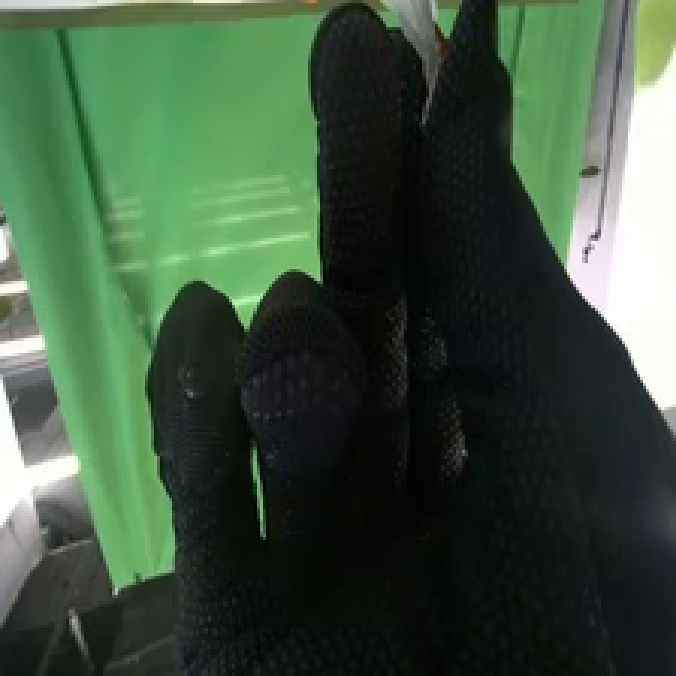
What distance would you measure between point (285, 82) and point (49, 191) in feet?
2.366

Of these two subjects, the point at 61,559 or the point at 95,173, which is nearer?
the point at 95,173

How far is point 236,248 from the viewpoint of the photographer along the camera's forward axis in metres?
1.133

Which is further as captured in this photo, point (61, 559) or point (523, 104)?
point (61, 559)

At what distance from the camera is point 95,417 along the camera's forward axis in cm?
119.1

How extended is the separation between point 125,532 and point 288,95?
1137 mm

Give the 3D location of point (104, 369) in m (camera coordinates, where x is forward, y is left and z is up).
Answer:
(1.158, 0.812, -0.065)

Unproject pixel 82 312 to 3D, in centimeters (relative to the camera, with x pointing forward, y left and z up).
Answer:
(110.5, 84.5, 4.3)

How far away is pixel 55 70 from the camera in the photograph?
37.52 inches

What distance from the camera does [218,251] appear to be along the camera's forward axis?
1.126m

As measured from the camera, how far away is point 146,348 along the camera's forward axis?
46.28 inches

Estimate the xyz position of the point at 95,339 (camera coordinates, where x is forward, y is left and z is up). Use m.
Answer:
(1.130, 0.823, -0.007)

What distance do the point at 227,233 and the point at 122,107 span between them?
35.2 centimetres

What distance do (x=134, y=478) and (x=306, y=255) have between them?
0.811 metres

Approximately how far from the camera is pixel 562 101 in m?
1.207

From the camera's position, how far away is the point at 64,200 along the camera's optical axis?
3.369 feet

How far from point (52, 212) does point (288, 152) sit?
713 mm

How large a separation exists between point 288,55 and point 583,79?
1.043 meters

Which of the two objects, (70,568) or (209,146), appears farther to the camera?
(70,568)

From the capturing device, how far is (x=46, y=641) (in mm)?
2392

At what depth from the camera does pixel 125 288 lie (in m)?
1.118
